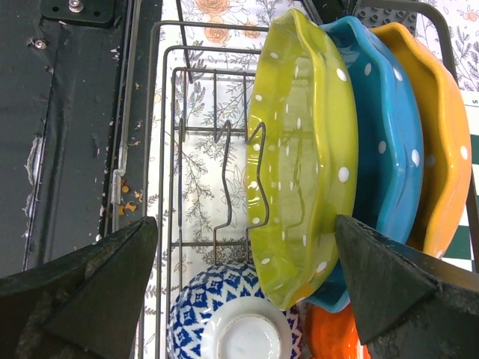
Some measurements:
(1) If the dotted yellow-green plate at pixel (322,134) is the target, which direction of camera turn would correct the aim, right or left?
Solution: right
(2) If the goal is to get the yellow plate at pixel (436,91) farther from the photo's vertical midline, should I tap its right or left side?
Solution: left
